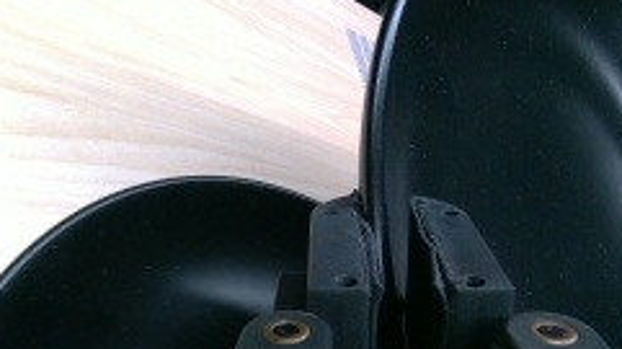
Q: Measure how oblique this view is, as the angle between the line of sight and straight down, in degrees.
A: 55
